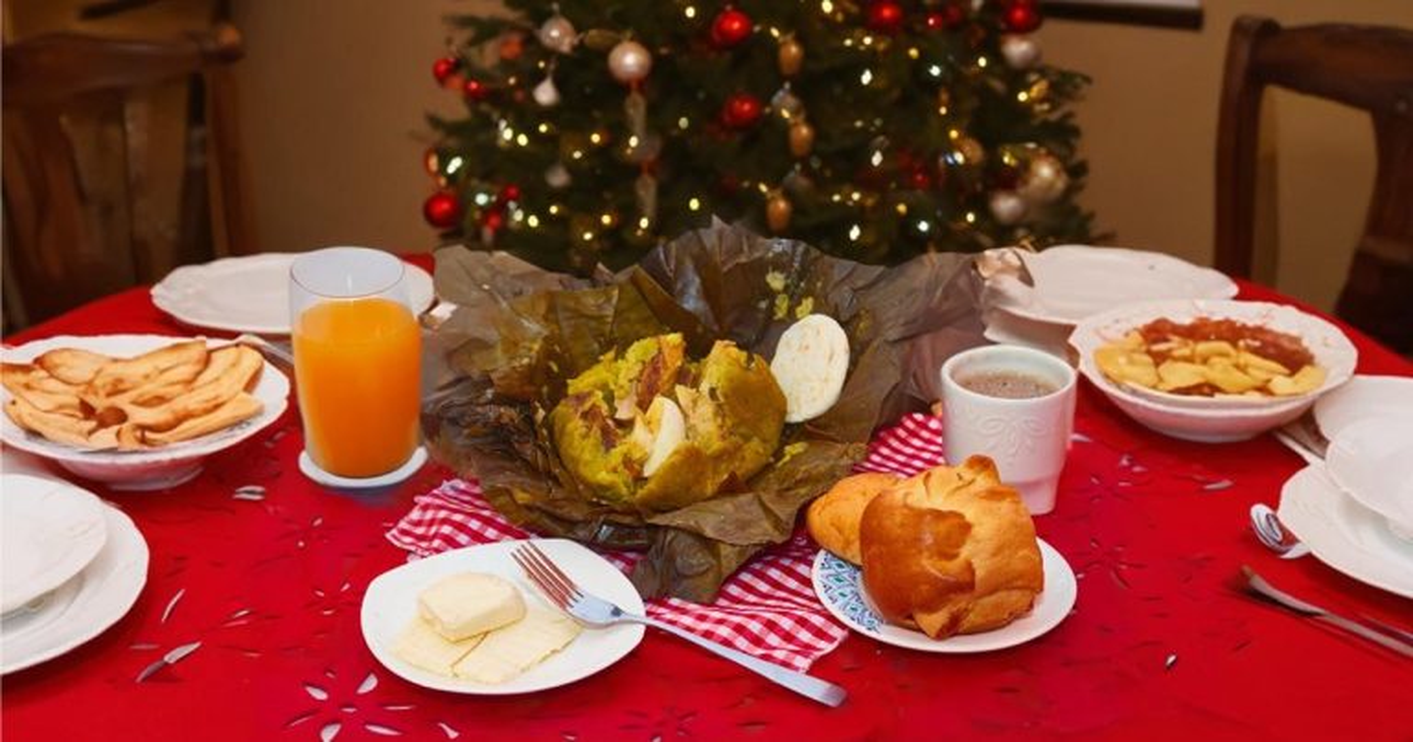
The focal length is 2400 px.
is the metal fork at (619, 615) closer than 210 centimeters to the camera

Yes.

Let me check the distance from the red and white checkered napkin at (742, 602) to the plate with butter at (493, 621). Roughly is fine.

15 centimeters

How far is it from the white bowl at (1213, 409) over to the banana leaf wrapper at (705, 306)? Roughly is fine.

Best guess: 32 centimeters.

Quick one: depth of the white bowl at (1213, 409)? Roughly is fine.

About 148 centimeters from the camera.

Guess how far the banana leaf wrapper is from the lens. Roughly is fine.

It's 151 centimeters away.

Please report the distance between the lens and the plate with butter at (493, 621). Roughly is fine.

About 126 centimeters.

